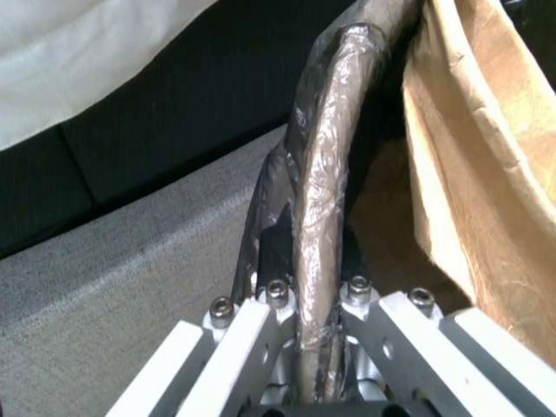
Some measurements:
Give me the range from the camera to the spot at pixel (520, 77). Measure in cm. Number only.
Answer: 9.7
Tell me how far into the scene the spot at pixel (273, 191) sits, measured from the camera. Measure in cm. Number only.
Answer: 13.6
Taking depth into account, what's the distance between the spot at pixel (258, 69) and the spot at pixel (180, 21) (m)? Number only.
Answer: 0.089
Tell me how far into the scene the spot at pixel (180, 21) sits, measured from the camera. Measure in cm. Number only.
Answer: 16.1
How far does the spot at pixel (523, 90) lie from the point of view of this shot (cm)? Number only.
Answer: 9.8
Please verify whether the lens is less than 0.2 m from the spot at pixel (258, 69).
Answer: no
